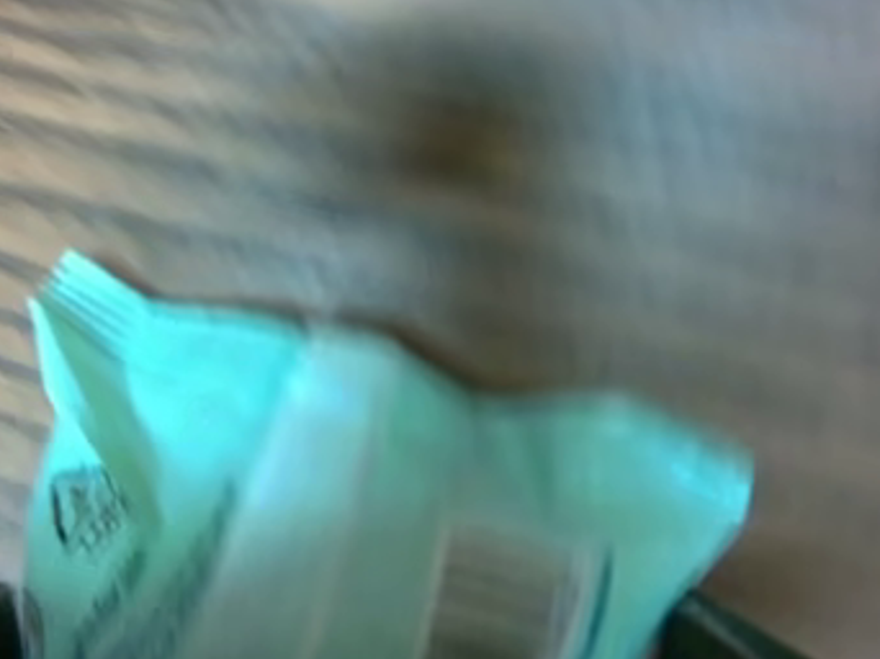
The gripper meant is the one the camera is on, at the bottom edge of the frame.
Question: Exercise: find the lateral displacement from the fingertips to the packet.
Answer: right by 0.4 cm

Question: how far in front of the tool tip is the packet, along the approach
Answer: 1.2 cm

